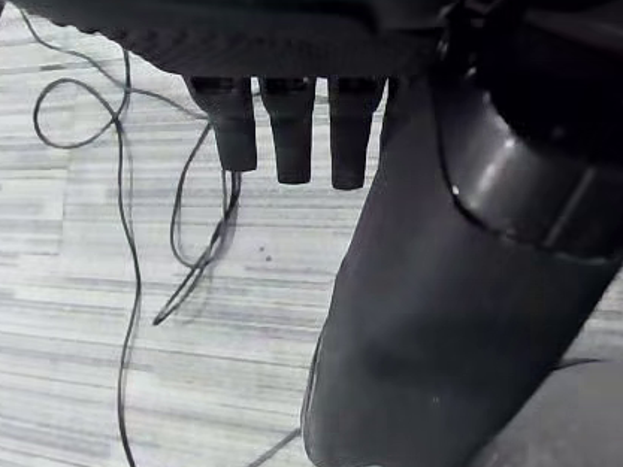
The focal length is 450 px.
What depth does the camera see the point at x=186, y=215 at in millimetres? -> 731
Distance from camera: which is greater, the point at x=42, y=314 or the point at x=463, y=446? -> point at x=42, y=314
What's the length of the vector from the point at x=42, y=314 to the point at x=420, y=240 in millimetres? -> 885
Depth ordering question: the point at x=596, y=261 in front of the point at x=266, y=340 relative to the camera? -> yep
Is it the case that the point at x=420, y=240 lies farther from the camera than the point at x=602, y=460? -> nope
